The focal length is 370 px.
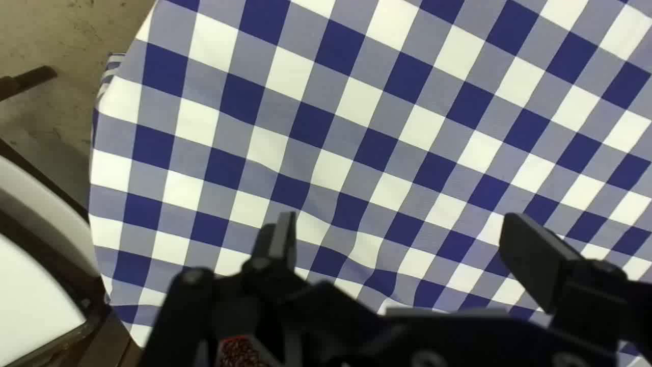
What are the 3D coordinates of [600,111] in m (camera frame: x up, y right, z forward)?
(0.085, 0.315, 0.433)

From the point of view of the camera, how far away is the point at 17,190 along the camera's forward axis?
707mm

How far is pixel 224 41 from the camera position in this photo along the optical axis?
0.37 meters

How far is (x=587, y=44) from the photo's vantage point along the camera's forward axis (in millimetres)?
398

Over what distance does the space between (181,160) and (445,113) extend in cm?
30.4

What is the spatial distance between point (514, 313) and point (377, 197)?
1.005 ft

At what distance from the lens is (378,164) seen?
44.4 cm

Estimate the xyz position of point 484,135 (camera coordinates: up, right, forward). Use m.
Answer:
(0.058, 0.183, 0.437)

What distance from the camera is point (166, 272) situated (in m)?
0.49

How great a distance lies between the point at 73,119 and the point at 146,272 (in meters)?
1.02

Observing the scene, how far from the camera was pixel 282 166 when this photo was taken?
1.435 ft

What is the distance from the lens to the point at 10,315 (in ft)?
2.45

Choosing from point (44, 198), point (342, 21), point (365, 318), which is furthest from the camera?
point (44, 198)

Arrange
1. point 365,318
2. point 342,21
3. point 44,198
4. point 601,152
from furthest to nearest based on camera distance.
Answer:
point 44,198, point 601,152, point 342,21, point 365,318

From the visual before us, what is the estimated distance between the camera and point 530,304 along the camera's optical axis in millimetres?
566

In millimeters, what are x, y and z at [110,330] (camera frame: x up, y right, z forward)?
(-323, -484, 833)

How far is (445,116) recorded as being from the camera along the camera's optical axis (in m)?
0.42

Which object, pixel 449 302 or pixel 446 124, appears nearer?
pixel 446 124

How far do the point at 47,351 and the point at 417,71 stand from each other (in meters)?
0.92

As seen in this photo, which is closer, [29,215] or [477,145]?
[477,145]

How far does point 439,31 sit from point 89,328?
0.84 metres

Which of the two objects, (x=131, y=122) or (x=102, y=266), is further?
(x=102, y=266)

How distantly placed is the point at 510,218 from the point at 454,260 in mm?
385
